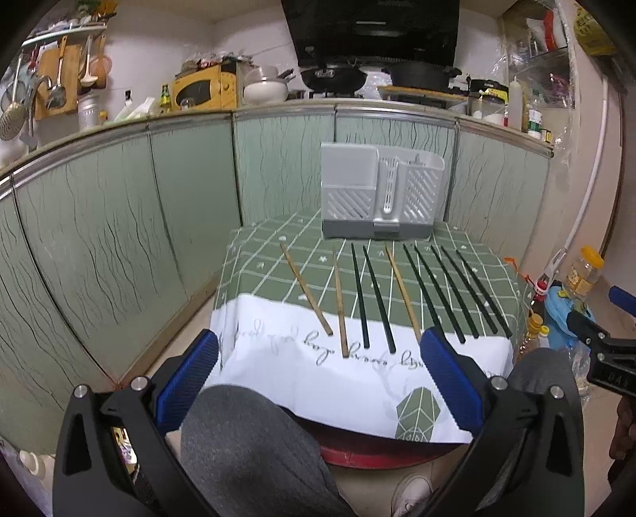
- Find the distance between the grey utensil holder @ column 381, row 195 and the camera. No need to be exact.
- 45 centimeters
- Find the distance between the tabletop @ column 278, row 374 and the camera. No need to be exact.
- 26 centimeters
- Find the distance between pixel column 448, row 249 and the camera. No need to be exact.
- 47 centimeters
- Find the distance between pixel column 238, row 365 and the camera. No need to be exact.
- 27 centimeters
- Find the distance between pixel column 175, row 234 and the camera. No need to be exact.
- 75 centimeters
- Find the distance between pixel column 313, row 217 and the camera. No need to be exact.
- 59 centimeters
